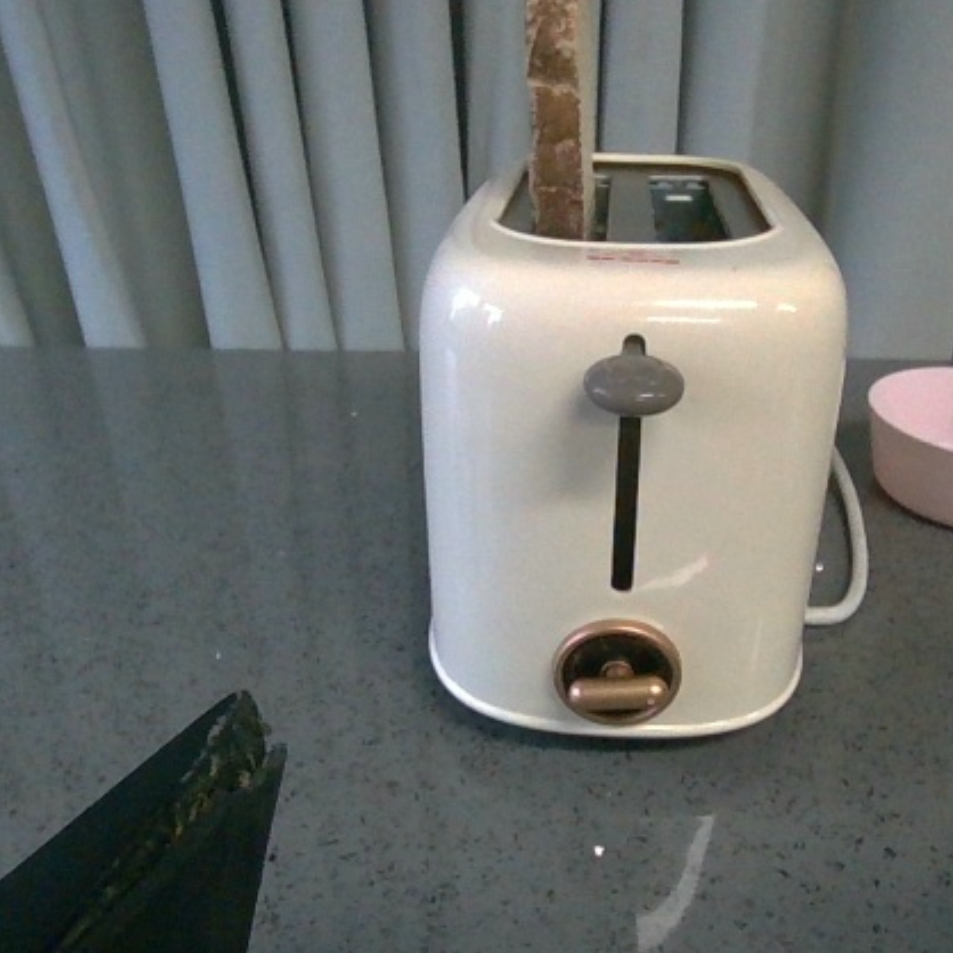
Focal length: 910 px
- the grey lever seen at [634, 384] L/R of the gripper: right
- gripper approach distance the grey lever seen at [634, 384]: 0.120m
